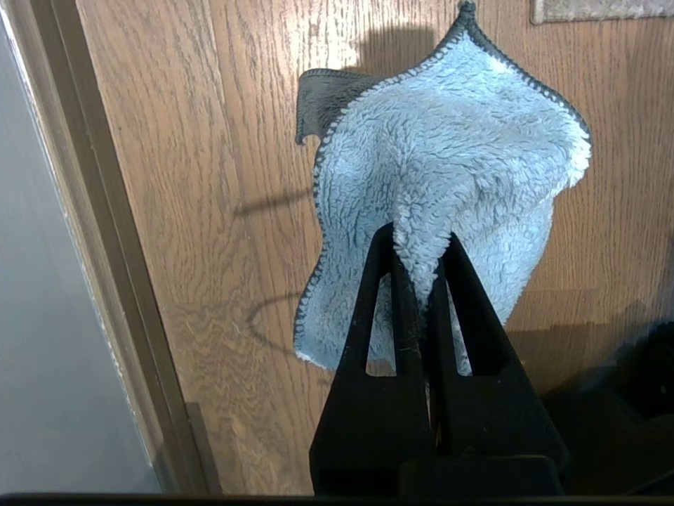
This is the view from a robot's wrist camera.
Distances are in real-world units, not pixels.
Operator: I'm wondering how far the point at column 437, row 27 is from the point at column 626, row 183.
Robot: 0.24 m.
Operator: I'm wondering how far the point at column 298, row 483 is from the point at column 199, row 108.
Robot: 0.50 m.
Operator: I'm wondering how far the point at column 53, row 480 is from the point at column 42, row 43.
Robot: 0.35 m.
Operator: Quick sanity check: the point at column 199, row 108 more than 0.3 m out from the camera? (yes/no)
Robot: Yes.
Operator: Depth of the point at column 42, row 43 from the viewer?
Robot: 0.38 m.
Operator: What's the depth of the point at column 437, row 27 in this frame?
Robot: 0.40 m.
